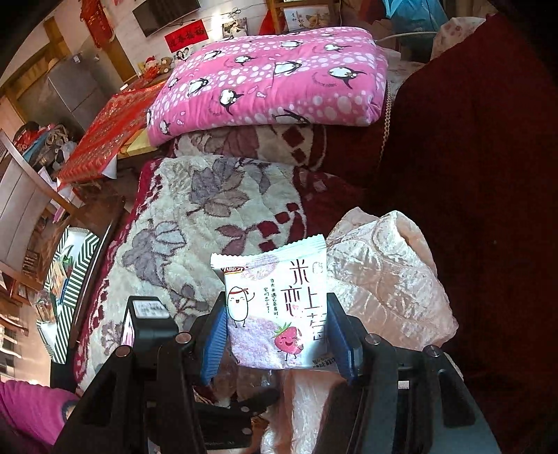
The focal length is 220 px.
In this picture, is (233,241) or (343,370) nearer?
(343,370)

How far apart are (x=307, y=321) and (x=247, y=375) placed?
140 millimetres

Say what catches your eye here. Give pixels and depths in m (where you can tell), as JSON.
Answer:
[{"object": "dark red backrest", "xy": [471, 140]}, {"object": "folded pink penguin quilt", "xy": [272, 80], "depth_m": 0.275}, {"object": "striped box", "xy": [80, 272]}, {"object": "red-clothed table", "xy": [105, 140], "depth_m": 0.735}, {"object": "peach velvet cloth", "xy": [384, 279], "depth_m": 0.115}, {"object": "cream floral plush blanket", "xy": [216, 217], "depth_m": 0.340}]

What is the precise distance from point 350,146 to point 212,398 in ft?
1.35

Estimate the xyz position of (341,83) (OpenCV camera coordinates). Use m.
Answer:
(0.087, -0.206, 0.216)

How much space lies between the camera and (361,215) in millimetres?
217

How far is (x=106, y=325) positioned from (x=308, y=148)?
0.48 meters

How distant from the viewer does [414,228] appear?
121 mm

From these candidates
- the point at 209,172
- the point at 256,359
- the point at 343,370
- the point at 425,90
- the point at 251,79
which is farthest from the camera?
the point at 209,172

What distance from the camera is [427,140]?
190 mm

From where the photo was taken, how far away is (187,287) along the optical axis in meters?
0.28

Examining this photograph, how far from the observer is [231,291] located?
11.0cm

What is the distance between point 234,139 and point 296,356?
378 mm

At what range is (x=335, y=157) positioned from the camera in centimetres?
31.7

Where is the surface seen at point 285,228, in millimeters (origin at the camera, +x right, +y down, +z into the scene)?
(15, -19, 323)

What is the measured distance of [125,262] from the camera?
1.030 feet

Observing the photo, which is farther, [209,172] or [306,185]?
[209,172]

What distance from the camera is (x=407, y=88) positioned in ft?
0.76
